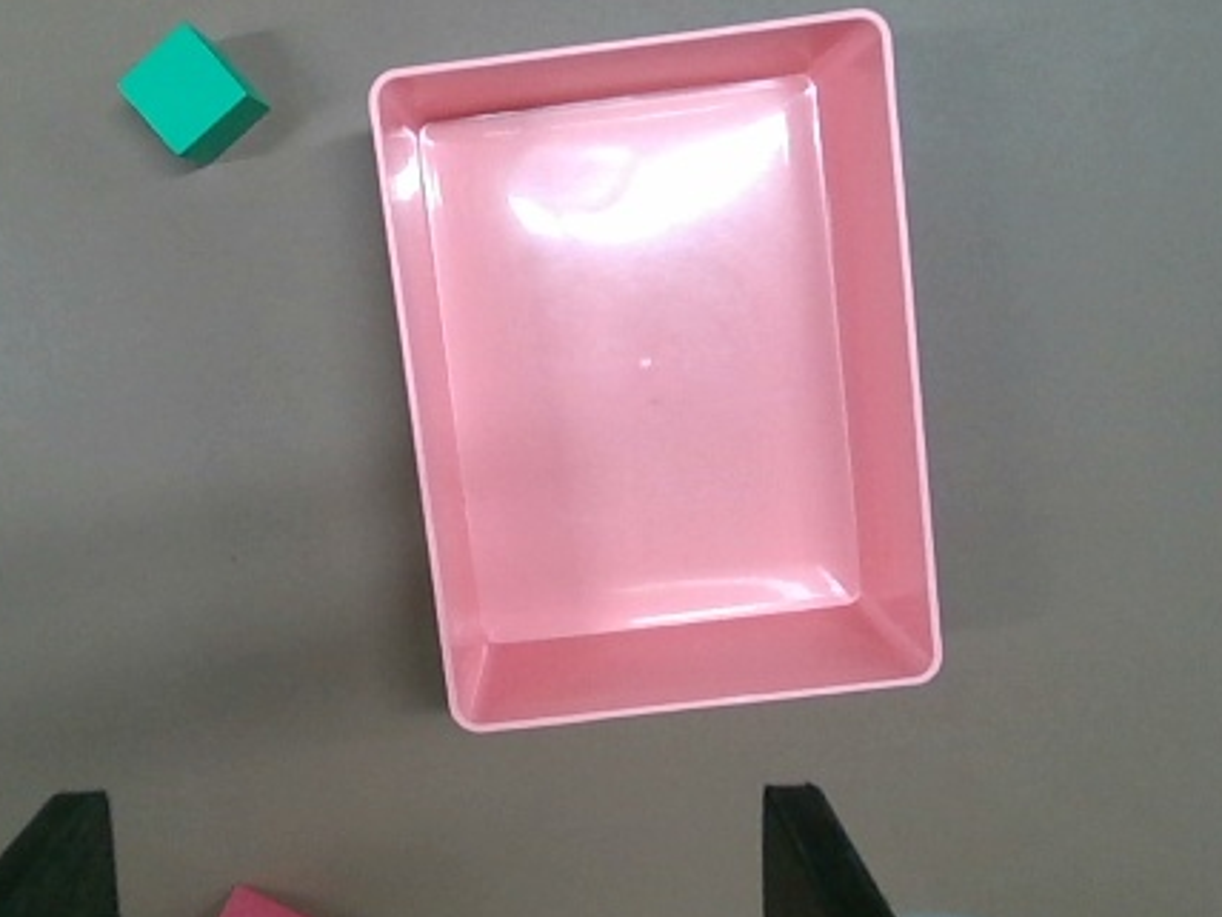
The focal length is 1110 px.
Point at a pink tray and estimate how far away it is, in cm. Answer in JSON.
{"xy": [649, 232], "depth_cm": 60.8}
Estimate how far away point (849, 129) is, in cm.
55.9
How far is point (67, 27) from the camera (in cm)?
60.6
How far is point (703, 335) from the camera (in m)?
0.61
